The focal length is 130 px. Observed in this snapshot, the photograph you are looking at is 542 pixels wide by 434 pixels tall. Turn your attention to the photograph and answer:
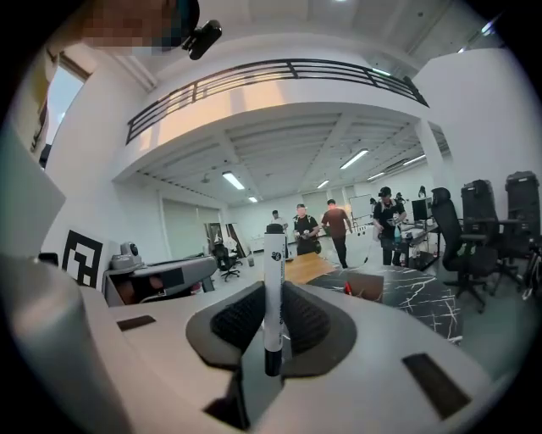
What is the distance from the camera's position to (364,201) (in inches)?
199.16

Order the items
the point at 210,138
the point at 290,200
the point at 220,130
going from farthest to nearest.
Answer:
the point at 290,200 → the point at 210,138 → the point at 220,130

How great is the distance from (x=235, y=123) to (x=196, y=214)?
3.73 m

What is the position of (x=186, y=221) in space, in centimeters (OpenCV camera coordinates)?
(-267.4, 15.2, 350.9)

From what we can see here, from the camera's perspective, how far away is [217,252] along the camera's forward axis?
12.394ft

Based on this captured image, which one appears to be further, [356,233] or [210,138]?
[356,233]

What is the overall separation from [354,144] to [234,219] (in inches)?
224.65

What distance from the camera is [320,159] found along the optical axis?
3.22 metres

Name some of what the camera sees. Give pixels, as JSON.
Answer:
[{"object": "white marker", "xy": [274, 284]}]

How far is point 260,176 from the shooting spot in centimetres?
410.6

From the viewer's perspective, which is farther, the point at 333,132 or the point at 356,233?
the point at 356,233

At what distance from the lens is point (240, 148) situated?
2.30 metres

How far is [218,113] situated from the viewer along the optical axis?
118.4cm

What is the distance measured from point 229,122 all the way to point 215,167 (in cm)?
166.5

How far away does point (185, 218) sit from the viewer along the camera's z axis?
137.65 inches

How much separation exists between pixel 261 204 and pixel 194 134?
472.4 cm

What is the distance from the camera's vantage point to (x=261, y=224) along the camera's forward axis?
19.943 ft

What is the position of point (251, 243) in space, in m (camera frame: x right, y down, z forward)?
(-1.092, 1.323, 6.138)
